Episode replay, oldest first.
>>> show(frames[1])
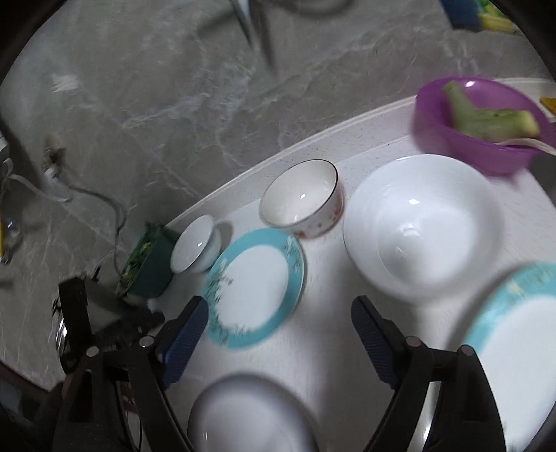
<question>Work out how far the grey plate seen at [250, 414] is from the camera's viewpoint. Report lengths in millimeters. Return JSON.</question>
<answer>{"result_mm": 188}</answer>
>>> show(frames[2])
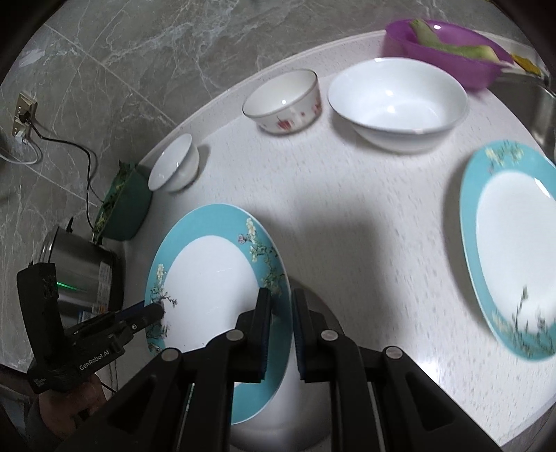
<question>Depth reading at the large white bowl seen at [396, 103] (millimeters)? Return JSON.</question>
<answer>{"result_mm": 206}</answer>
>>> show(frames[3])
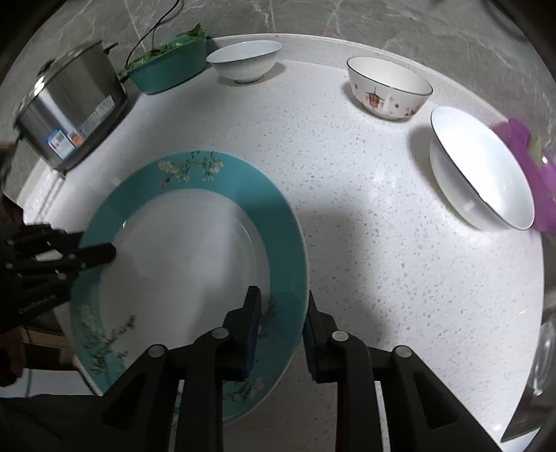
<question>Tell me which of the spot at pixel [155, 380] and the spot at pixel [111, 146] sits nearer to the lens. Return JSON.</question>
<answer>{"result": "spot at pixel [155, 380]"}</answer>
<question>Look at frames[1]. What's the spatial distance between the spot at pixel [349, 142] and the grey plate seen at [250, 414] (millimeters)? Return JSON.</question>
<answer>{"result_mm": 400}</answer>
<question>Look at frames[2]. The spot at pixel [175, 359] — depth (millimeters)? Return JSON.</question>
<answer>{"result_mm": 62}</answer>
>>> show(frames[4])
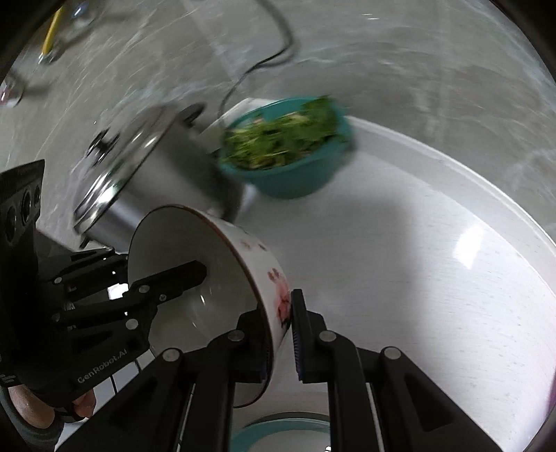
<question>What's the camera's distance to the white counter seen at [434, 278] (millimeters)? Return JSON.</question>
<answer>{"result_mm": 206}</answer>
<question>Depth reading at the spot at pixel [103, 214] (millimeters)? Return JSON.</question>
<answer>{"result_mm": 182}</answer>
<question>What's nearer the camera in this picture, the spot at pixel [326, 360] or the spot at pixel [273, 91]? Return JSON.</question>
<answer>{"result": "spot at pixel [326, 360]"}</answer>
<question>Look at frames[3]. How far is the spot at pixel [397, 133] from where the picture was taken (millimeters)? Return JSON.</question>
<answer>{"result_mm": 201}</answer>
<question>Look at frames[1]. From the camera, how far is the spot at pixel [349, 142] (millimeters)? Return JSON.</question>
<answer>{"result_mm": 299}</answer>
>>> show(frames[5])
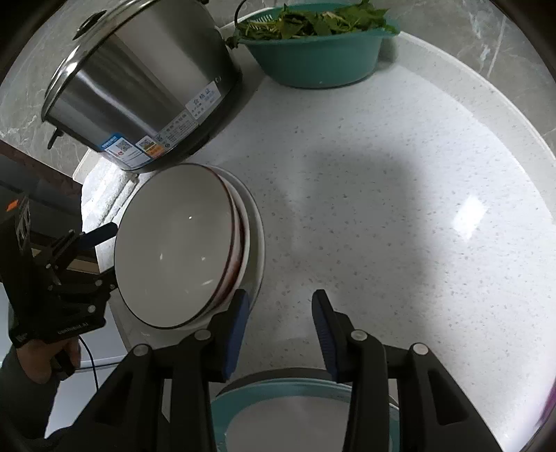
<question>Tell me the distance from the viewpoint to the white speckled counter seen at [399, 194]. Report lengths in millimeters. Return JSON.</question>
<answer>{"result_mm": 163}</answer>
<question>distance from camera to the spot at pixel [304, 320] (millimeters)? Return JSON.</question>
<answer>{"result_mm": 165}</answer>
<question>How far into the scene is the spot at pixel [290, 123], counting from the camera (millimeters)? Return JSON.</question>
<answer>{"result_mm": 207}</answer>
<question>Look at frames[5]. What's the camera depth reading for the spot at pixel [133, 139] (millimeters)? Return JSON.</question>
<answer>{"result_mm": 167}</answer>
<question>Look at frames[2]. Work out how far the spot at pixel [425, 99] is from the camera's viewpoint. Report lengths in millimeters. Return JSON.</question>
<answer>{"result_mm": 177}</answer>
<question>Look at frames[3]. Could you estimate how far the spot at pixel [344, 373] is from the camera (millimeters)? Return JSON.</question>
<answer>{"result_mm": 61}</answer>
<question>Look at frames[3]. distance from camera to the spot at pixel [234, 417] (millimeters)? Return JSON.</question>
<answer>{"result_mm": 82}</answer>
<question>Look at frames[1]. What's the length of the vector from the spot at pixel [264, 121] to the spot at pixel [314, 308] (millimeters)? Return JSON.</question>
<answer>{"result_mm": 274}</answer>
